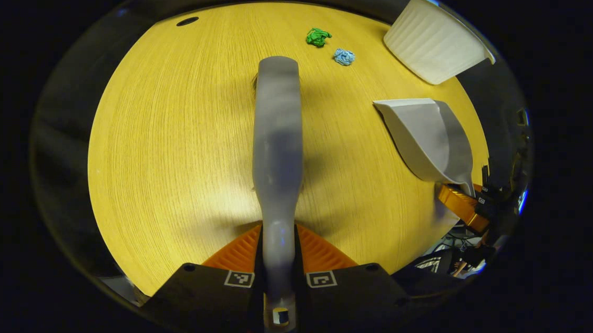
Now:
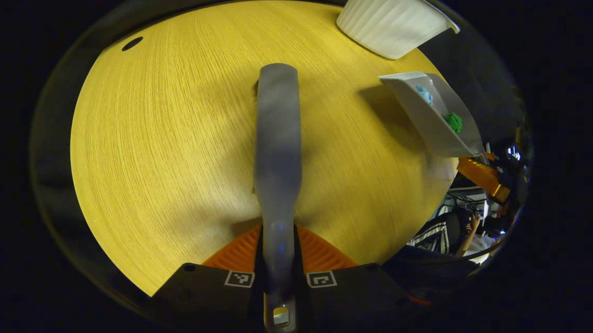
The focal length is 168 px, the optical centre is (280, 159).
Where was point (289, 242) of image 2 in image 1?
on the gripper
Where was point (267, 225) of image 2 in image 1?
on the gripper
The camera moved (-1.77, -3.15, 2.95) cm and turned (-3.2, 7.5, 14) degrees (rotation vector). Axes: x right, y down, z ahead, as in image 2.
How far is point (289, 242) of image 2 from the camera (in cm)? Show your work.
Same point in image 1: it moves with the camera, so can't triangulate
Estimated depth ≈ 9.2 cm
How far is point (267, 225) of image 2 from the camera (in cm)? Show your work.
Same point in image 1: it moves with the camera, so can't triangulate
Estimated depth ≈ 9.7 cm
